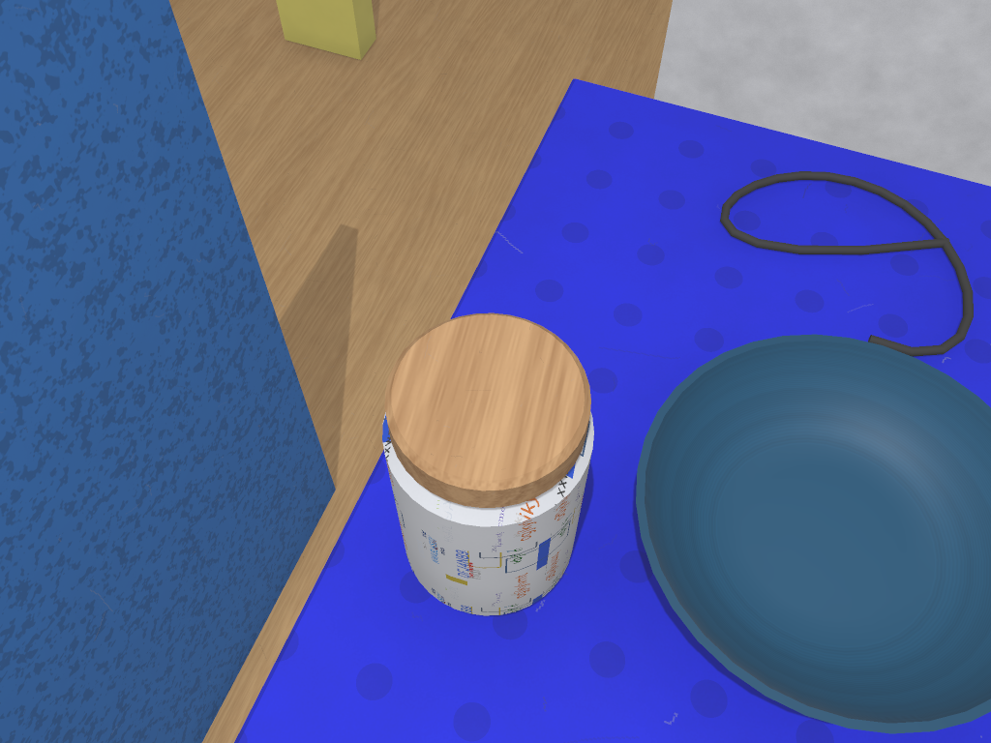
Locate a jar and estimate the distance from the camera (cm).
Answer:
(488, 459), 24.0 cm

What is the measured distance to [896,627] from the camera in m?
0.318

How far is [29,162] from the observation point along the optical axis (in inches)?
19.36

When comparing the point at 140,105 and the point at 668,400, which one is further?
the point at 140,105

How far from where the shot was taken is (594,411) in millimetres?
369

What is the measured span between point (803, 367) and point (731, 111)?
606 mm

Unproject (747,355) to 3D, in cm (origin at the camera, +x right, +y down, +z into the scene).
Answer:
(9.7, -0.6, 34.9)

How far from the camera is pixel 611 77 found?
157.2cm

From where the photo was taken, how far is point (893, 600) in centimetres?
32.3

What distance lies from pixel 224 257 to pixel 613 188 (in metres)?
0.390

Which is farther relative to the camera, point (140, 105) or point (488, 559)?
point (140, 105)

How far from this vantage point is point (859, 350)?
1.147ft

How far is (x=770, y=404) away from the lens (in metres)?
0.357

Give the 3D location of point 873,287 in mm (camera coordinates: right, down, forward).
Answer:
(167, -37, 403)

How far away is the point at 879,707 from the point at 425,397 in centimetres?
17.7

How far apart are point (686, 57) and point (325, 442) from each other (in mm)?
650

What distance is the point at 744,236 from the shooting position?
41.4 cm

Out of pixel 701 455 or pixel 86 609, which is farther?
pixel 86 609
